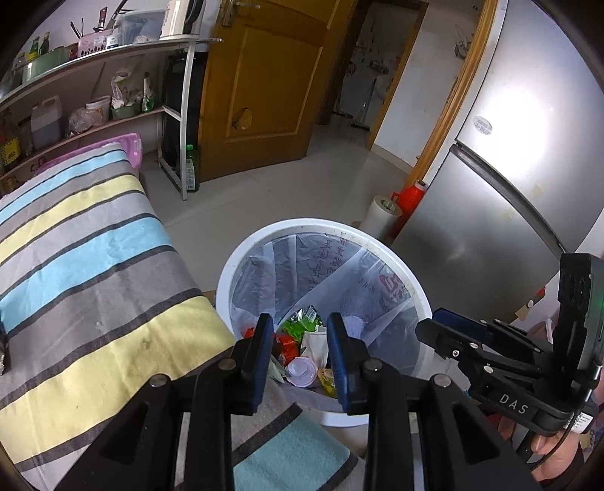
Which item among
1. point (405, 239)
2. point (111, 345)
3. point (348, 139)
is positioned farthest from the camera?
point (348, 139)

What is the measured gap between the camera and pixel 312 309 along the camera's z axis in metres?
0.37

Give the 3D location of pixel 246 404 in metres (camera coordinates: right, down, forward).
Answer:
(-0.017, 0.048, 0.064)

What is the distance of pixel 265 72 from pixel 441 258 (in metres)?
1.09

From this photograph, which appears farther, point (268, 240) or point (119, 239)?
point (268, 240)

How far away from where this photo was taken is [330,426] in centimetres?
14.1

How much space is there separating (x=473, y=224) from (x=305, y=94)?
114.9cm

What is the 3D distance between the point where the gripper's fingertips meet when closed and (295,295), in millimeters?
247

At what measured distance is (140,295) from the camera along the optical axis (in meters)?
0.13

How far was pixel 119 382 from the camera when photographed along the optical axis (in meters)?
0.09

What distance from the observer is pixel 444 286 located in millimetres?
630

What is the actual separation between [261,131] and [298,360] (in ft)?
3.85

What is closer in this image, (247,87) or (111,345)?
(111,345)

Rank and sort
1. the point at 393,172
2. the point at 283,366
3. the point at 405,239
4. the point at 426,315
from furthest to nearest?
the point at 393,172 > the point at 405,239 > the point at 283,366 > the point at 426,315

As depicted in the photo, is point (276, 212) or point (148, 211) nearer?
point (148, 211)

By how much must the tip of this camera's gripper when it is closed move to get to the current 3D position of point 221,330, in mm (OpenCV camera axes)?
(-49, 11, 8)

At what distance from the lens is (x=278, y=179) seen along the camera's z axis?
126.7cm

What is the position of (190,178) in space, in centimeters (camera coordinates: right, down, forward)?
(-49.6, -37.1, 93.3)

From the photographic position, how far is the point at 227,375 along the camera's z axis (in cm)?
7.0

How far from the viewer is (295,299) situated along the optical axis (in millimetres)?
380

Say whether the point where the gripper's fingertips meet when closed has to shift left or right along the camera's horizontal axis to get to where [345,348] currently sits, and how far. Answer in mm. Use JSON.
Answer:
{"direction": "right", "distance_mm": 19}

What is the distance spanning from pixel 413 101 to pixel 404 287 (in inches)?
90.34

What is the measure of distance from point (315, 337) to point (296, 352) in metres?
0.04

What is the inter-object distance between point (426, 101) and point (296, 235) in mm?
2290

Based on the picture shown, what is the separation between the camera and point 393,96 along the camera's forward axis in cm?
174.3

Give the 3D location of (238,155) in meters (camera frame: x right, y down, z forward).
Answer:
(-0.319, -0.556, 1.123)

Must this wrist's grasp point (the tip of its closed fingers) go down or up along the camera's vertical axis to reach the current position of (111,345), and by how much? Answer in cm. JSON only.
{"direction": "down", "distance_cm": 1.9}
